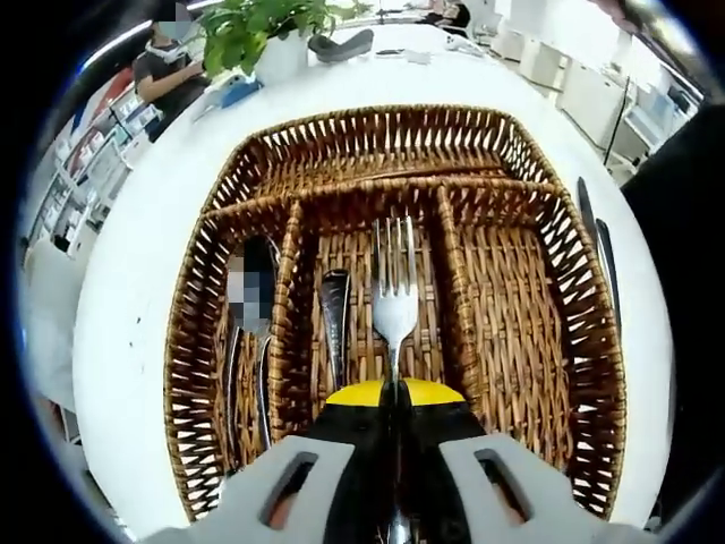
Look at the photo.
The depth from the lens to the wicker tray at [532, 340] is 4.9 in.
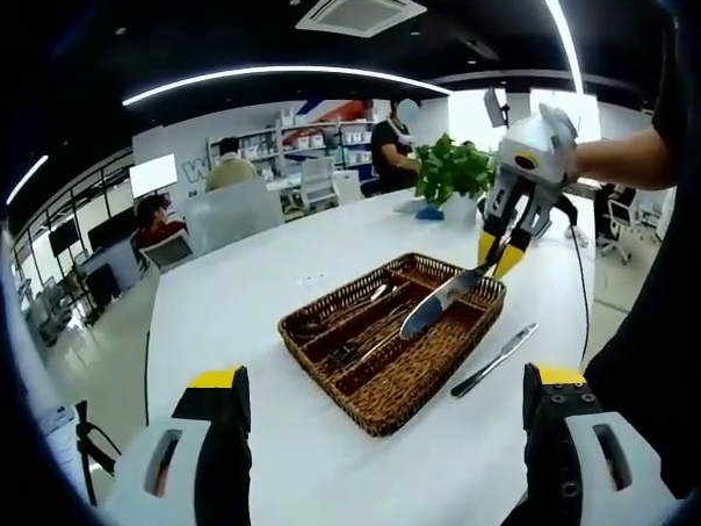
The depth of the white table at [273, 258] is 31.2 in.
